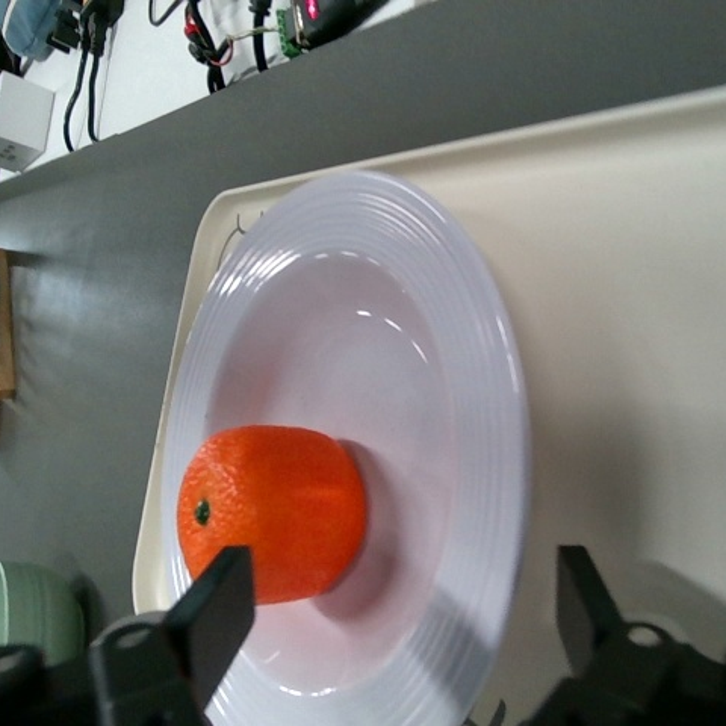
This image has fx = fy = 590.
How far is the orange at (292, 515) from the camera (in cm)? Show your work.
True size ≈ 7.1 cm
Opposite edges: (177, 515), (368, 515)
Apparent size = 368 − 177 = 191 px
Depth = focal length × true size ÷ apparent size = 590 × 7.1 ÷ 191 = 21.9 cm
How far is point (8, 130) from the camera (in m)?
0.818
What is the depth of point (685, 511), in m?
0.153
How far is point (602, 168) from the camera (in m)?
0.182
